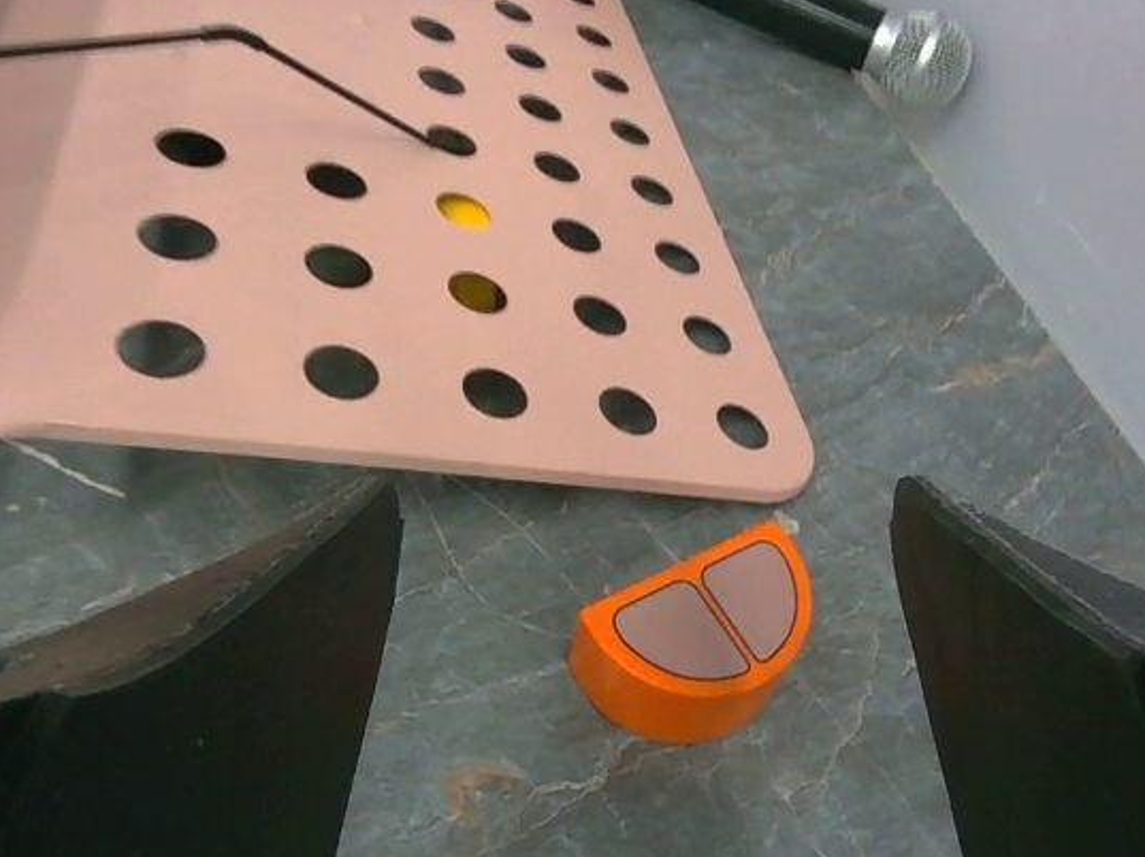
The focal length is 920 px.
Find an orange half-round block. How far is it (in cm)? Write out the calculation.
Position in the image: (689, 642)
Opposite edges: (591, 701), (811, 599)
Apparent size = √((811 - 591)² + (701 - 599)²) = 242 px
Real size ≈ 6.4 cm
Depth = focal length · real size / apparent size = 920 · 6.4 / 242 = 24.3 cm
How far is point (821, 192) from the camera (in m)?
0.427
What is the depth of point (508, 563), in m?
0.272
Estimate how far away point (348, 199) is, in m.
0.294
